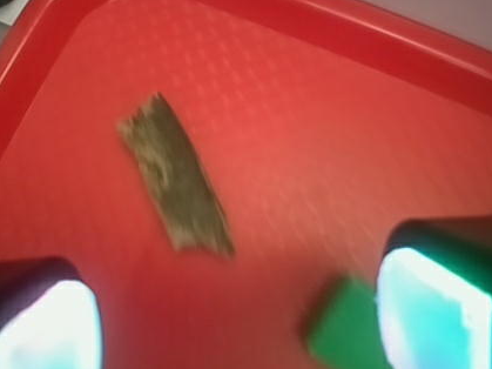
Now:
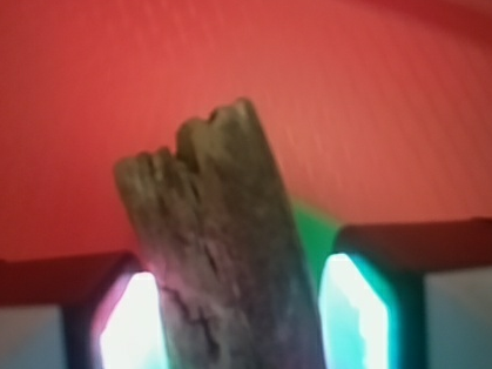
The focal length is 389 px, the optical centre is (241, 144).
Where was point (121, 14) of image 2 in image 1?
[211, 79]
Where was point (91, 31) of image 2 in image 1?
[182, 90]
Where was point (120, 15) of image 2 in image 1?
[209, 80]
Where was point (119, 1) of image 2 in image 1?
[210, 68]
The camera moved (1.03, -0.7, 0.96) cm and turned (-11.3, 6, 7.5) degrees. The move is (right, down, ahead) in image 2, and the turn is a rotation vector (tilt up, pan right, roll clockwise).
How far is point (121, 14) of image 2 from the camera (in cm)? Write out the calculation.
In image 1: (211, 79)
Lens distortion: small
With the camera's turn undone = (211, 79) rotated by (11.3, -6, -7.5) degrees = (153, 3)
Shift in x = 153 - 121 = 32 px
Pixels from centre = 153 - 241 = -88 px
Depth = (focal length * move right - pixels from centre * move ahead) / shift = (389 * 1.03 - (-88) * 0.96) / 32 = (400.67 - (-84.48)) / 32 = 485.15 / 32 = 15.2 cm
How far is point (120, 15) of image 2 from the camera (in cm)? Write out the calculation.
In image 1: (209, 80)
Lens distortion: small
With the camera's turn undone = (209, 80) rotated by (11.3, -6, -7.5) degrees = (151, 4)
Shift in x = 151 - 120 = 31 px
Pixels from centre = 151 - 241 = -90 px
Depth = (focal length * move right - pixels from centre * move ahead) / shift = (389 * 1.03 - (-90) * 0.96) / 31 = (400.67 - (-86.4)) / 31 = 487.07 / 31 = 15.7 cm
